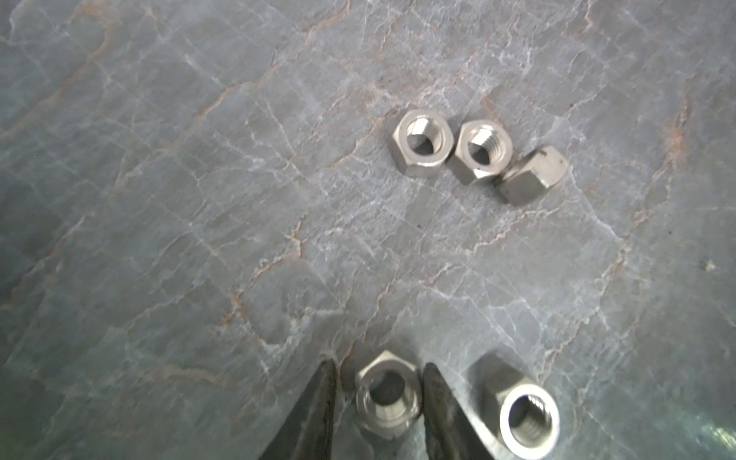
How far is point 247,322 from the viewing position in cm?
9.4

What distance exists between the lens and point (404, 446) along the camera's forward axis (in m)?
0.092

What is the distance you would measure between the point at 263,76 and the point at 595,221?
0.158m

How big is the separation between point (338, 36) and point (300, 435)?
140 mm

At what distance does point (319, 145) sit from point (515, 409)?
12.4 cm

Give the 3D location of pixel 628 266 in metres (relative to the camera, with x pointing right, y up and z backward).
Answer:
(0.112, -0.017, -0.113)

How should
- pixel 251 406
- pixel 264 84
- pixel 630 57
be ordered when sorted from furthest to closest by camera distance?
pixel 630 57 → pixel 264 84 → pixel 251 406

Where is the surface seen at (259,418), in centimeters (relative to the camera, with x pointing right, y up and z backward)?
(-4.0, -6.2, -8.9)

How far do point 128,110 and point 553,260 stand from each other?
184mm

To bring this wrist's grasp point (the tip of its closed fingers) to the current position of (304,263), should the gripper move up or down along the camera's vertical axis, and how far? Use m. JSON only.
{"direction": "up", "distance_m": 0.037}

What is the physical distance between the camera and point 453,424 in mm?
65

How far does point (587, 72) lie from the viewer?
127mm

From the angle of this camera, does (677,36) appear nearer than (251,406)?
No

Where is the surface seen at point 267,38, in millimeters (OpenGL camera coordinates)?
(-47, 78, -114)

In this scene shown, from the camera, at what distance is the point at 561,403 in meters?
0.101

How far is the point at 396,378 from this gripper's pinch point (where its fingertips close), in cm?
0.8

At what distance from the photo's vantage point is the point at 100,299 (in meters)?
0.091

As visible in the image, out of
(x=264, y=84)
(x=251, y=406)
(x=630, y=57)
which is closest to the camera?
(x=251, y=406)

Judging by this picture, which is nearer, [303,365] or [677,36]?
[303,365]

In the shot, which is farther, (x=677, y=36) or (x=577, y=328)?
(x=677, y=36)

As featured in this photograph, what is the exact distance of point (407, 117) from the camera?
104 mm

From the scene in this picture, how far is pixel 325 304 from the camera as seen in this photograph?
0.098 metres

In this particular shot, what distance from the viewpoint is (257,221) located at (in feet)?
0.331

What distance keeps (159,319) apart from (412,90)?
13.2 centimetres

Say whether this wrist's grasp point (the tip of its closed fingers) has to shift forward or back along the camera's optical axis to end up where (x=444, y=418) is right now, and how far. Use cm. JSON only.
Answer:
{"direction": "back", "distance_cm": 2.9}

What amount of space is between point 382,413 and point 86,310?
0.110 m

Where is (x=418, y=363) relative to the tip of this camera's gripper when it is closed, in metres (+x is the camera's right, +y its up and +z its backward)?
(0.017, 0.002, -0.002)
